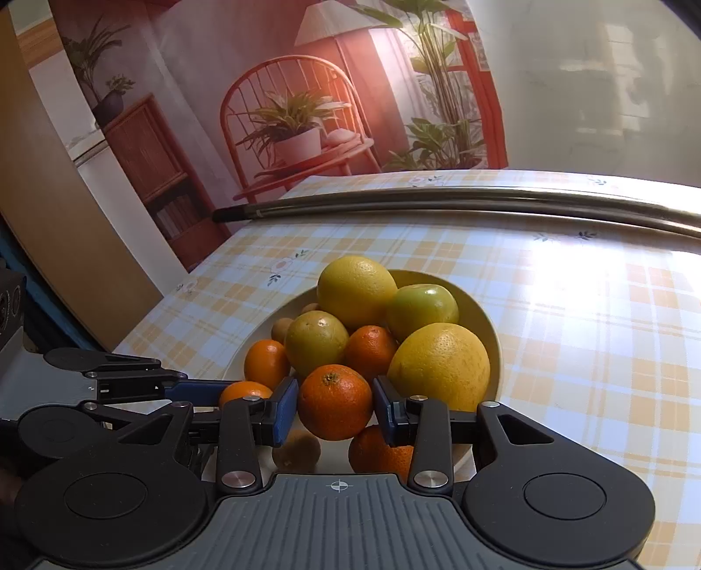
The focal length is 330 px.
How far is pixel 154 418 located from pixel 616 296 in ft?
0.94

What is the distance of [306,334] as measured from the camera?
212 mm

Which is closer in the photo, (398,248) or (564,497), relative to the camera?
(564,497)

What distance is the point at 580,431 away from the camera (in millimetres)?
134

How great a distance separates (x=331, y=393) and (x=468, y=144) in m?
1.10

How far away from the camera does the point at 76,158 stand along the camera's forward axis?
2.579 ft

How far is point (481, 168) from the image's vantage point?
996mm

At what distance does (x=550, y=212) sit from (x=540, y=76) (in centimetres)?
108.4

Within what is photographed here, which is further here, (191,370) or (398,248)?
(398,248)

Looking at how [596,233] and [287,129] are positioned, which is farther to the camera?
[287,129]

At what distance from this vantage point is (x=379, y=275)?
230 millimetres

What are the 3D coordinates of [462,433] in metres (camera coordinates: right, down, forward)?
(0.038, 0.038, 0.088)

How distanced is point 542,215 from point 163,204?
99.4cm

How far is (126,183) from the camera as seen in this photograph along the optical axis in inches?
35.95

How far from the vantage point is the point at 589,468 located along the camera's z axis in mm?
47

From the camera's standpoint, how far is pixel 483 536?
0.129 ft

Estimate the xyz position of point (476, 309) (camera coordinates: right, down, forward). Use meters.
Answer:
(0.090, 0.002, 0.197)

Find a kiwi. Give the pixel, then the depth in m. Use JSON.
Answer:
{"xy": [296, 452], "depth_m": 0.178}

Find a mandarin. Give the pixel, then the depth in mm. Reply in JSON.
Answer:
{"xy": [377, 454], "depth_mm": 127}
